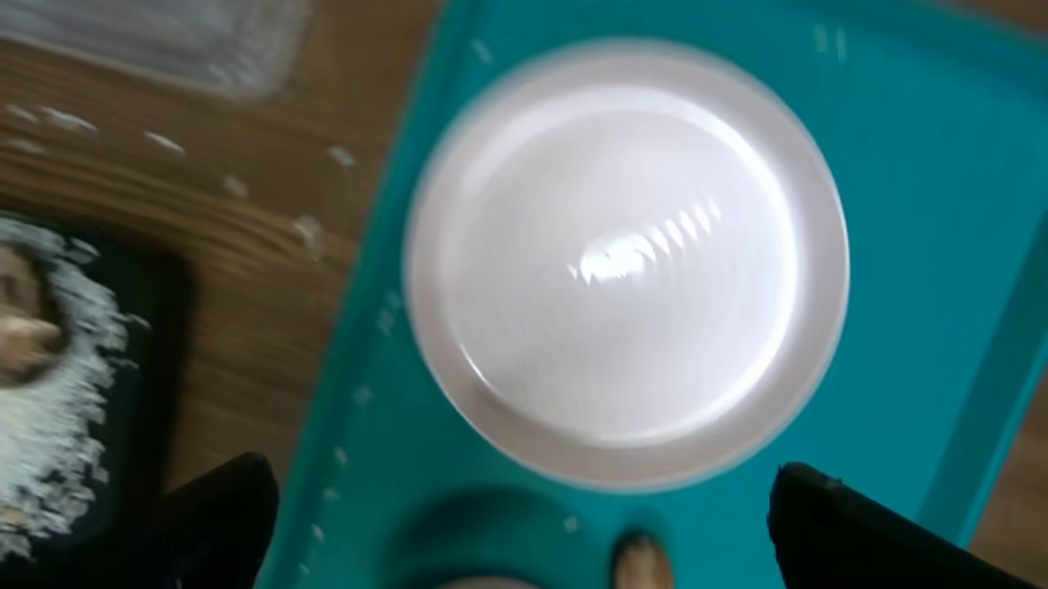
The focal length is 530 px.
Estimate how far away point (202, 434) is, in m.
0.25
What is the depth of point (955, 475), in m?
0.25
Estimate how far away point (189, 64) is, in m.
0.24
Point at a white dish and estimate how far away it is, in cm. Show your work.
Position in the image: (627, 260)
Endpoints: (608, 42), (645, 486)
Size in the image = sqrt((645 - 608)^2 + (486 - 42)^2) = 446 px
Physical size: about 20.4 cm
Distance from the camera = focal length * physical size / size in the image = 530 * 20.4 / 446 = 24.2 cm
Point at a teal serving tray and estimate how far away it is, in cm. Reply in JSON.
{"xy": [911, 84], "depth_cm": 24.4}
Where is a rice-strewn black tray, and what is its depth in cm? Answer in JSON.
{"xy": [128, 267], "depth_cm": 24.3}
